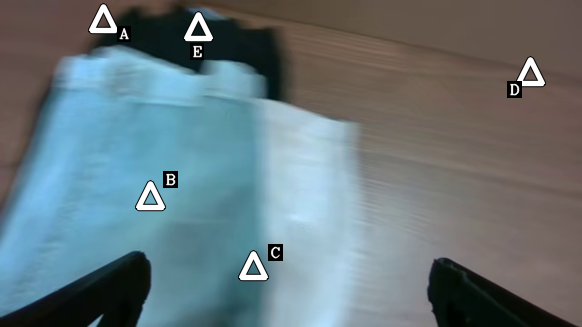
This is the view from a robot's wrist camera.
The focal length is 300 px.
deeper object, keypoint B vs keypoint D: Keypoint D.
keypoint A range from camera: 37.5cm.
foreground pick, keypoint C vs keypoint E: Keypoint C.
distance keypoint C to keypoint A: 36.4cm.
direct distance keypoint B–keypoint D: 50.1cm.
